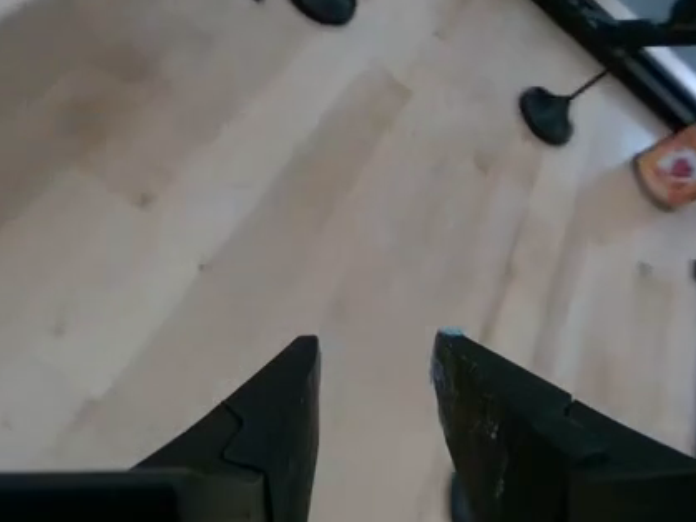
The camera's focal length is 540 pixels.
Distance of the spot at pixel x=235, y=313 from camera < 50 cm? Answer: Yes
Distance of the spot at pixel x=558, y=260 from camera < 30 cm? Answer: No
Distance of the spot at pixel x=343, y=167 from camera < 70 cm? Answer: Yes
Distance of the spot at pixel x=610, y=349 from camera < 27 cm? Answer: No
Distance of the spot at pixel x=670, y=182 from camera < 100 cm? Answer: Yes
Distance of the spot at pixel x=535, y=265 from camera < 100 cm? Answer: Yes
